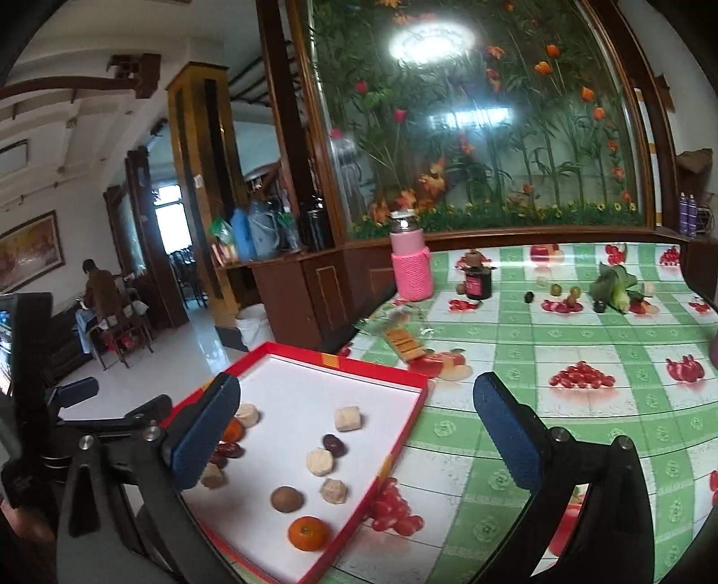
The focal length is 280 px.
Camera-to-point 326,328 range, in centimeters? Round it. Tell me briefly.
Looks like 167 centimeters.
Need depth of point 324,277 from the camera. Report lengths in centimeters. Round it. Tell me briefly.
Its depth is about 158 centimeters.
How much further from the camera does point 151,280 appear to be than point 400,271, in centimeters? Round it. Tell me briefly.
It's 238 centimeters deeper.
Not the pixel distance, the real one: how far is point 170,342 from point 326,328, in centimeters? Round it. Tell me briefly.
approx 223 centimeters
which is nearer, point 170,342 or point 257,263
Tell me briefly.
Looks like point 257,263.
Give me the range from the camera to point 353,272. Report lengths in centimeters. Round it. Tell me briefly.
Point 353,272 sits about 158 centimeters away.
